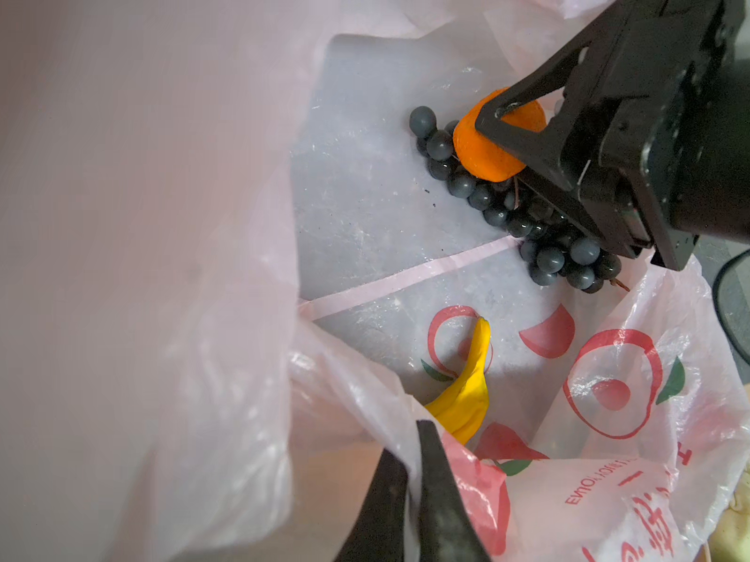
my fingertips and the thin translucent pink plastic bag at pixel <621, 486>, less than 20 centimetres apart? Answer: yep
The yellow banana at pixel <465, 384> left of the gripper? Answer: nope
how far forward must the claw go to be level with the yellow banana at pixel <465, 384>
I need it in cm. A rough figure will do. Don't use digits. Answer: seven centimetres
